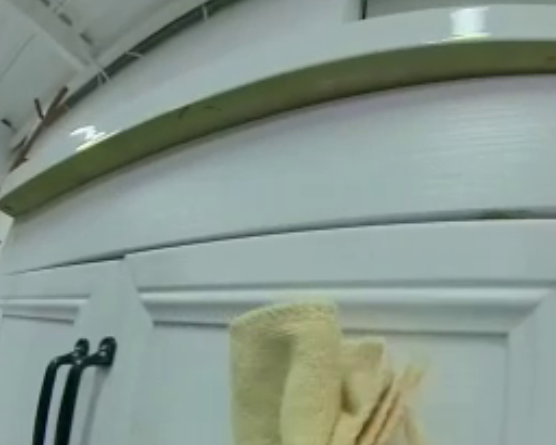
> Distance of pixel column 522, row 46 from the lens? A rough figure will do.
149 millimetres
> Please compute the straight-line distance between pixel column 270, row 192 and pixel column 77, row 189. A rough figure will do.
271 millimetres
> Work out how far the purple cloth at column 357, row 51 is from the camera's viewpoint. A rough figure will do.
not in frame
